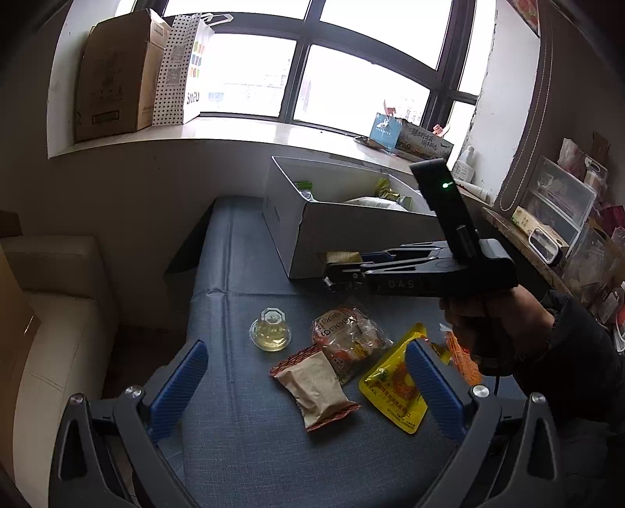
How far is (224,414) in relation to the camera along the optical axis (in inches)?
7.04

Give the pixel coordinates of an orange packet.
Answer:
(458, 352)

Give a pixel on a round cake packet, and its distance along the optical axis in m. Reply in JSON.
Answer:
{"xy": [345, 338], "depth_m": 0.254}

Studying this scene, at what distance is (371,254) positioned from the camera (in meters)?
0.269

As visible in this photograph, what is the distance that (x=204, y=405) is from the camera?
17.9 centimetres

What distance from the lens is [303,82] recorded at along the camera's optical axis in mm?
803

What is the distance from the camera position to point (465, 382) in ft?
0.231

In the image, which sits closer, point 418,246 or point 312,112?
point 418,246

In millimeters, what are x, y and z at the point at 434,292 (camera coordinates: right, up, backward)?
(93, -16, -160)

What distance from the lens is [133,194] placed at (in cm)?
44.3

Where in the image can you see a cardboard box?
(113, 74)

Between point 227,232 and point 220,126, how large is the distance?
0.413 metres

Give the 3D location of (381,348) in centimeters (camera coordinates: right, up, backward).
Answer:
(8.5, -9.1, -26.2)

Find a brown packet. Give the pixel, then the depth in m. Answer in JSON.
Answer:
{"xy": [314, 385], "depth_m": 0.205}

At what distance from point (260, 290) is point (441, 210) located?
23.4 centimetres

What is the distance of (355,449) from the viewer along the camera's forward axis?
0.576ft

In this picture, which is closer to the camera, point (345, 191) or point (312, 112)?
point (345, 191)

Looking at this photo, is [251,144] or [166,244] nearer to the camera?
[251,144]

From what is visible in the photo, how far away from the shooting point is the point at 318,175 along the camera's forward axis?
0.459 metres

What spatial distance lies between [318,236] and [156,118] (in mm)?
682

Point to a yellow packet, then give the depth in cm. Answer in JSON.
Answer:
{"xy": [392, 387], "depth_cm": 22.4}

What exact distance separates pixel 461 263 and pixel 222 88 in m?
1.084

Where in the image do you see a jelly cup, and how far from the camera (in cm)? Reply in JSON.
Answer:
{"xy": [270, 330], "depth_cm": 24.6}
